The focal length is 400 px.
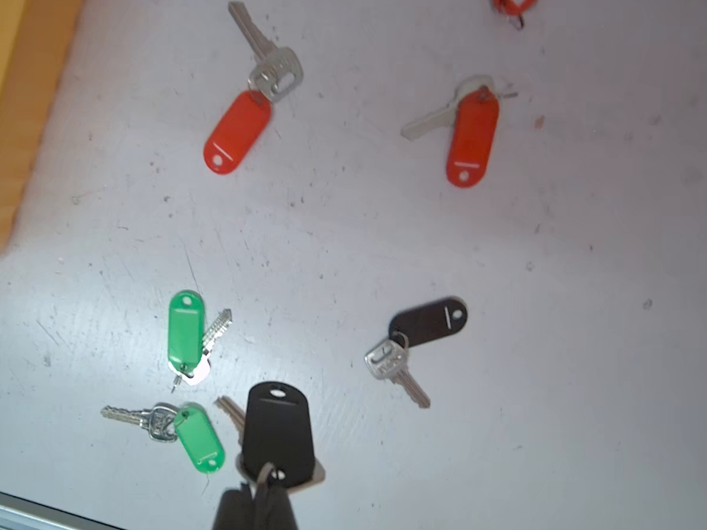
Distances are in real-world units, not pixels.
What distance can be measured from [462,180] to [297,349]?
0.454 feet

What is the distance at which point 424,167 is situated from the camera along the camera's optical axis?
0.834 feet

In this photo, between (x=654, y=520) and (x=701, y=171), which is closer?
(x=701, y=171)

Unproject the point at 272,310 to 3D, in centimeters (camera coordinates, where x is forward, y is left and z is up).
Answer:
(24.8, 5.3, -2.7)

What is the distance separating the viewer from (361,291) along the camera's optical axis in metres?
0.258

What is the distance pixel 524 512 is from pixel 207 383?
0.239 metres

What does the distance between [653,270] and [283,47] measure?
25.8 centimetres

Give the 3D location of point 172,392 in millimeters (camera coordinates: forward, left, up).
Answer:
(241, 120, -79)

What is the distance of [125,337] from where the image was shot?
0.230 m

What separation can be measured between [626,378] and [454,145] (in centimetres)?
18.5

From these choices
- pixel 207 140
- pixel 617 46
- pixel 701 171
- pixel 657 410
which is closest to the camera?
pixel 207 140

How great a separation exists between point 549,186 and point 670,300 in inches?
4.18

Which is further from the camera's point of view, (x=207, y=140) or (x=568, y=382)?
(x=568, y=382)

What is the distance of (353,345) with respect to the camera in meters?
0.262

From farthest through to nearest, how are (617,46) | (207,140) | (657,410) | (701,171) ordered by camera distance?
(657,410) → (701,171) → (617,46) → (207,140)

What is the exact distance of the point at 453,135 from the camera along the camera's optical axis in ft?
0.835

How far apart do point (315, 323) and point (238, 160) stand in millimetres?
105

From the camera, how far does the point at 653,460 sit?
0.318 metres

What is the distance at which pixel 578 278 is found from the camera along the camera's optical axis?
0.935 ft

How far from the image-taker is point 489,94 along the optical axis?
0.251 meters

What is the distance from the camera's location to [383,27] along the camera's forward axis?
0.238 metres

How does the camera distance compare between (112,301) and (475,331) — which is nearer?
(112,301)

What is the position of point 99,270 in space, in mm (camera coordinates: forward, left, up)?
(221, 158, -3)
